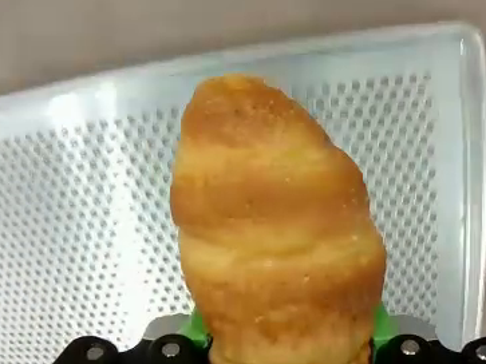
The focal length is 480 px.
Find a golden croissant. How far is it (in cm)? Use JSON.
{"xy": [276, 236], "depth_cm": 9.5}
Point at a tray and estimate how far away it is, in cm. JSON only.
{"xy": [34, 220], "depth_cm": 26.7}
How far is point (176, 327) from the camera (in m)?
0.111
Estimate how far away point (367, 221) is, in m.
0.108
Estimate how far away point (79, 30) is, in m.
0.238
